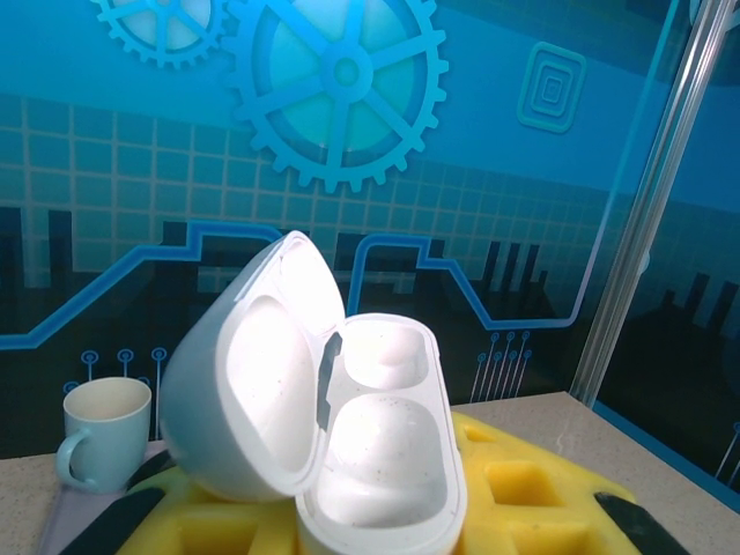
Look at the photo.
Operator: Quick one: is the mug under 20 cm wide?
Robot: Yes
Operator: Is the mug farther from the camera than the white plastic charging case, or is it the other way around?
Robot: The mug
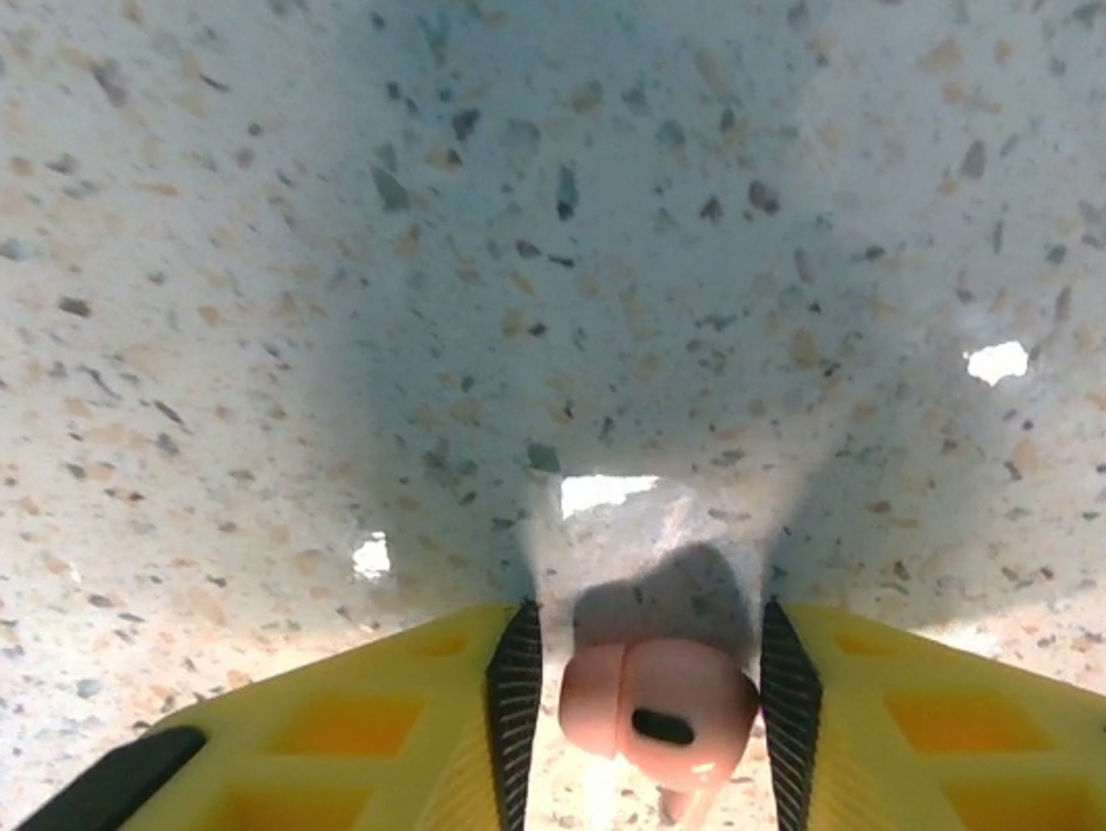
Operator: Quick one: is the smooth plastic pink earbud under 4 cm wide?
Robot: Yes
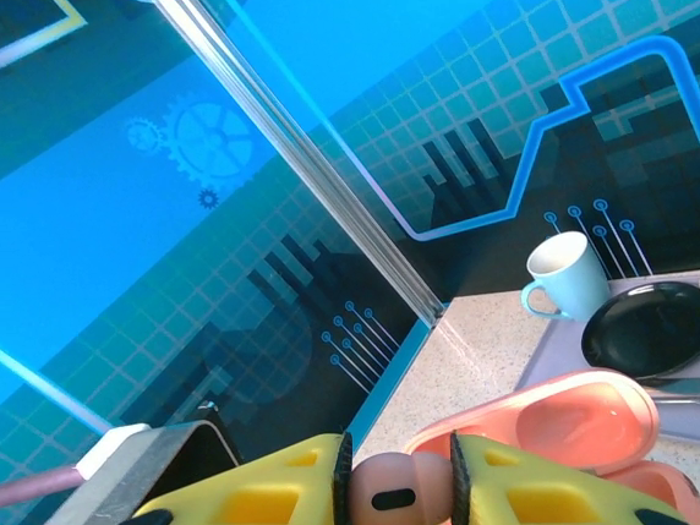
Operator: Quick one: is the pale blue mug under 5 cm wide?
Robot: No
